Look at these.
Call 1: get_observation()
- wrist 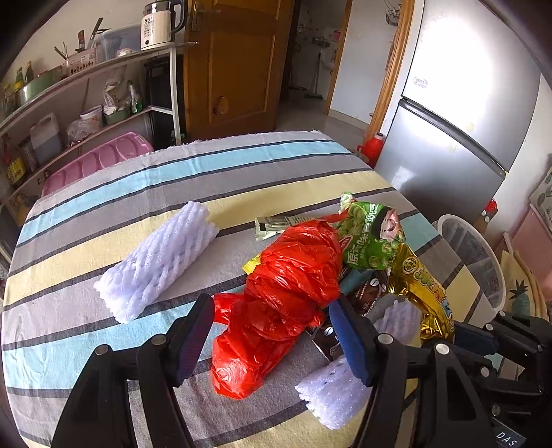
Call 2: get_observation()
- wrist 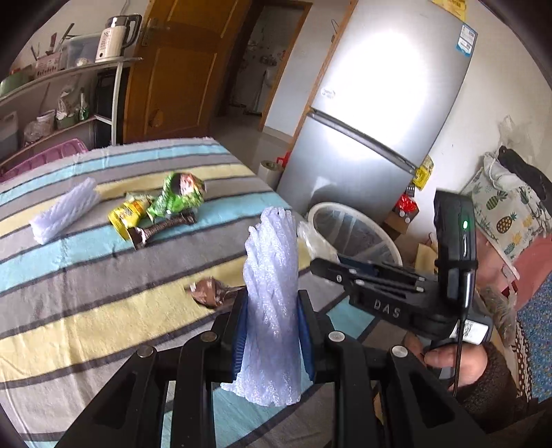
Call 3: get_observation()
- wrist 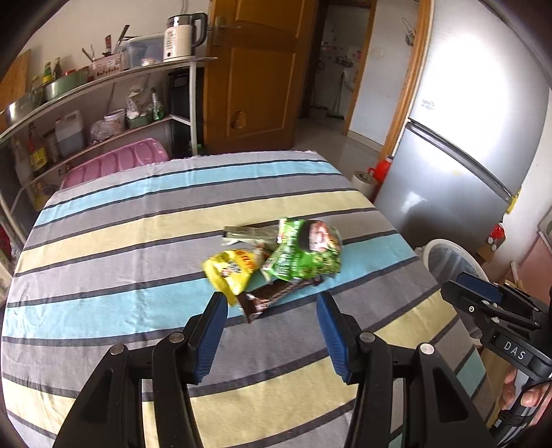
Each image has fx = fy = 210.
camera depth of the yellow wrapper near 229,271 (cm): 17.5
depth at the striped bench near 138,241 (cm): 20.4
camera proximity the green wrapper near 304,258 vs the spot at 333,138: green wrapper near 304,258
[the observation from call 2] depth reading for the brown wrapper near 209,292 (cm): 18.0
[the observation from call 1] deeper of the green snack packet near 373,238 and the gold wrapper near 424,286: green snack packet
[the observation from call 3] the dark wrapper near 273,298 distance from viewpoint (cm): 16.5
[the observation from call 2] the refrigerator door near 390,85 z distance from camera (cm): 50.4
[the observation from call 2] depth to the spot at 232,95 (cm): 257.4
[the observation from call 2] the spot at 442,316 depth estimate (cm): 9.7
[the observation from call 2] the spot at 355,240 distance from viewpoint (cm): 53.7
